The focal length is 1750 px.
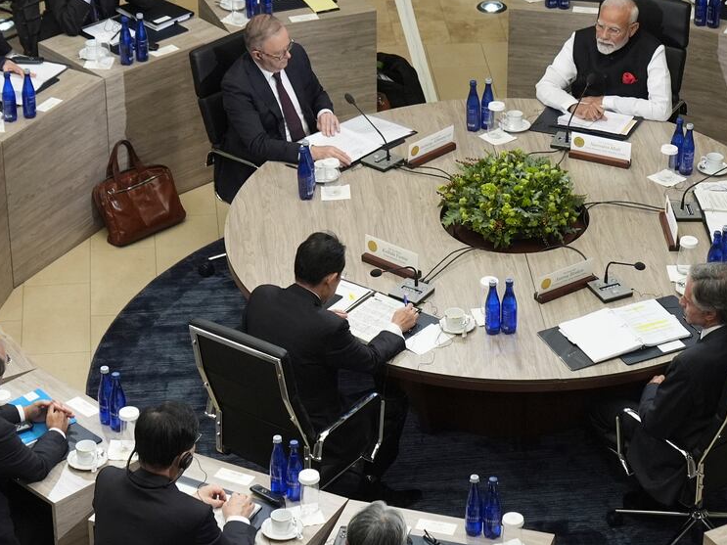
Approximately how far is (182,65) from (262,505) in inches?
158

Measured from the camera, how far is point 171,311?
9.04 metres

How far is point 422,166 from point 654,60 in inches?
58.8

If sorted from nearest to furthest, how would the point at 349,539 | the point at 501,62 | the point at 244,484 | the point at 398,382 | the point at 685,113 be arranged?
1. the point at 349,539
2. the point at 244,484
3. the point at 398,382
4. the point at 685,113
5. the point at 501,62

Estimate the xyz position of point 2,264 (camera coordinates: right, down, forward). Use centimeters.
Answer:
(-182, -4, 902)

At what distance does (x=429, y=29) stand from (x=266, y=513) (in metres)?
6.16

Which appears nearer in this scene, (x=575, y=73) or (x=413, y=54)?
(x=575, y=73)

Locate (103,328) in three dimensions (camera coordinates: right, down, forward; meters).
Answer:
(-1.30, 0.28, 8.92)

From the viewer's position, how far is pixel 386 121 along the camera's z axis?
8.96 meters

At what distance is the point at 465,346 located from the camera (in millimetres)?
7175

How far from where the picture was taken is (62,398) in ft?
23.1

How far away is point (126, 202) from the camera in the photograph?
31.2 ft

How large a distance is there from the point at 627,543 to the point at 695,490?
57cm

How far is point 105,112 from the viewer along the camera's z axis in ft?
31.1

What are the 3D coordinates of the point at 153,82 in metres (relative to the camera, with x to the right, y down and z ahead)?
(-1.15, -1.04, 9.69)

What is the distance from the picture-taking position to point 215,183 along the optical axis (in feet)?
30.3

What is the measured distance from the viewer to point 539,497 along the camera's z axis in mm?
7638

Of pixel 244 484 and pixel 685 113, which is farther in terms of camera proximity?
pixel 685 113

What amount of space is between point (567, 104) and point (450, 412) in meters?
1.94

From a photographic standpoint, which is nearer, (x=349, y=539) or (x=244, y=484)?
(x=349, y=539)

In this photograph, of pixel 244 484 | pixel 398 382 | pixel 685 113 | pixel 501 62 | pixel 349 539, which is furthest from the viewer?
pixel 501 62

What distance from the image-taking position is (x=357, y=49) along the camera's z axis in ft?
33.8

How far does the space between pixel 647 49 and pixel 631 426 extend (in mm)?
2764
